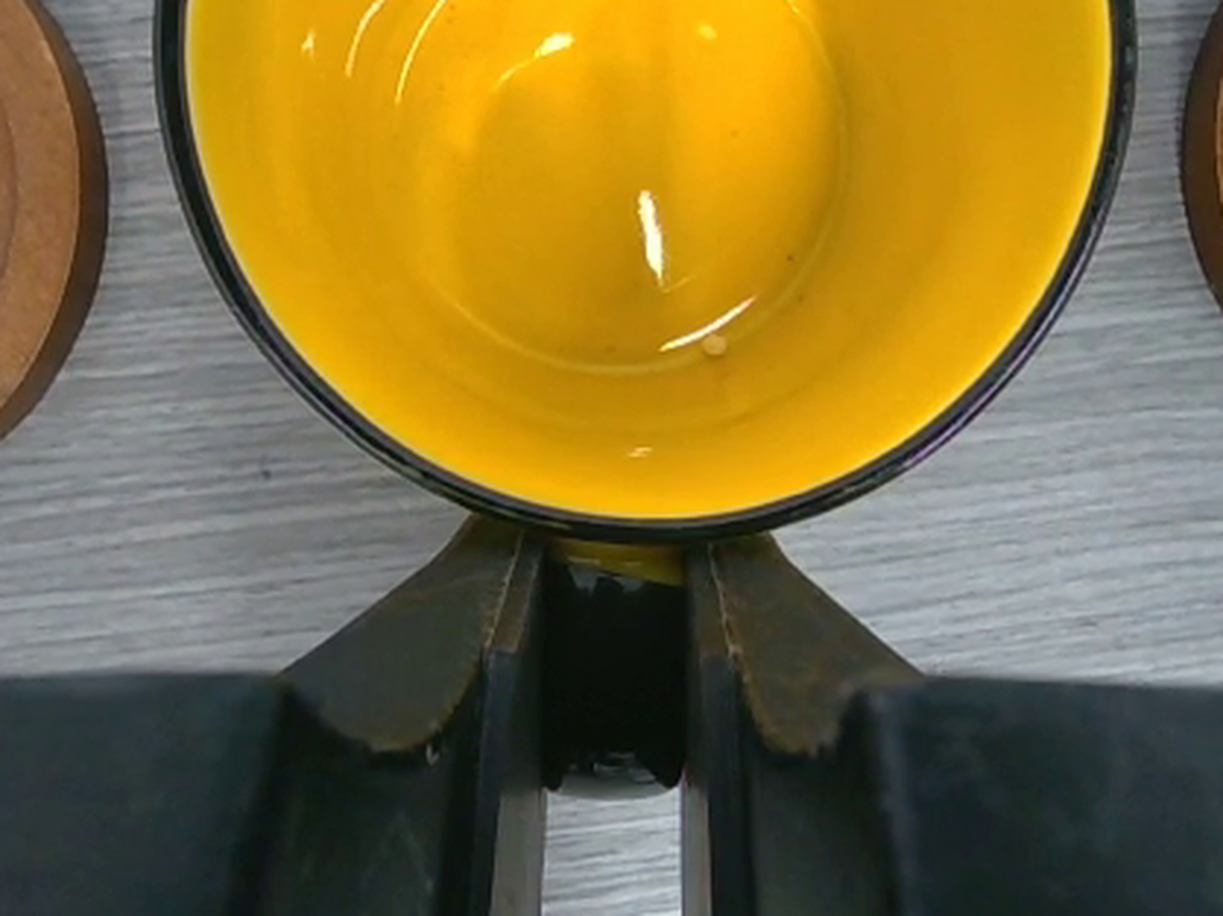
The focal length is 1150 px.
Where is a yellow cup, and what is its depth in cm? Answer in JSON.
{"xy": [645, 54], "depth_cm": 13.0}
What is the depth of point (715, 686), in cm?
8.0
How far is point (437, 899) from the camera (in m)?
0.06
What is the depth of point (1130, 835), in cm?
3.2
